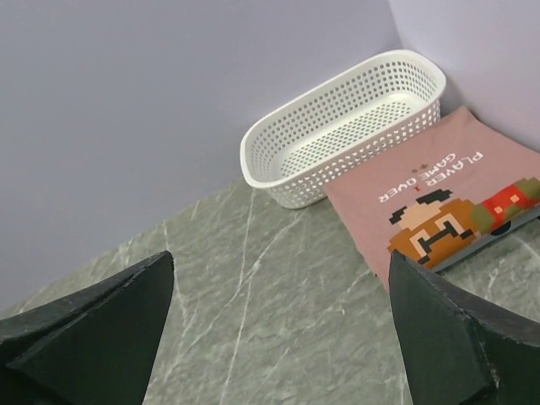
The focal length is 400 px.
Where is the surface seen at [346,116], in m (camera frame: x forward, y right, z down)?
(0.791, 0.153, -0.172)

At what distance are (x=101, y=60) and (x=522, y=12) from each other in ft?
2.015

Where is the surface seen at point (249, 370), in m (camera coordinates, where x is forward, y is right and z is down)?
(0.509, -0.026, 0.218)

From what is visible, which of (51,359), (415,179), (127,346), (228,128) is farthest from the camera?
(228,128)

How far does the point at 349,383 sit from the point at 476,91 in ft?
1.386

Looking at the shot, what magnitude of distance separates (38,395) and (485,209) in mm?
452

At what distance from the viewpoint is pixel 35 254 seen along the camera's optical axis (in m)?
0.901

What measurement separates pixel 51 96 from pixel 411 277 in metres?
0.750

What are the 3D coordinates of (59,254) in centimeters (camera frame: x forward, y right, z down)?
(91.1, -47.2, 11.8)

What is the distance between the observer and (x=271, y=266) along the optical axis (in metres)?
0.619

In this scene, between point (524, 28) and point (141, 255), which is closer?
point (524, 28)

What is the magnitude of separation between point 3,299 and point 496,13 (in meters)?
1.126

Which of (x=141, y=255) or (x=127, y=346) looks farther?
(x=141, y=255)

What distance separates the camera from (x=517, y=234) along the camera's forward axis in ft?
1.468

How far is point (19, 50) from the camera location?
2.150 feet

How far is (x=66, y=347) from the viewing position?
8.3 cm

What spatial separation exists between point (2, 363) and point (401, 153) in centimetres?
56.9

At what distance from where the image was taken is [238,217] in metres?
0.758

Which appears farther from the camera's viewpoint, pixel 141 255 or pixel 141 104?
pixel 141 255

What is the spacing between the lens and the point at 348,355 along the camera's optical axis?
1.490 ft

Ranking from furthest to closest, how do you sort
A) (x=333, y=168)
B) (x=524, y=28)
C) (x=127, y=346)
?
(x=333, y=168), (x=524, y=28), (x=127, y=346)

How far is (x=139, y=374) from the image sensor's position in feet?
0.390

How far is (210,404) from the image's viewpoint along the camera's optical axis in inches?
19.75
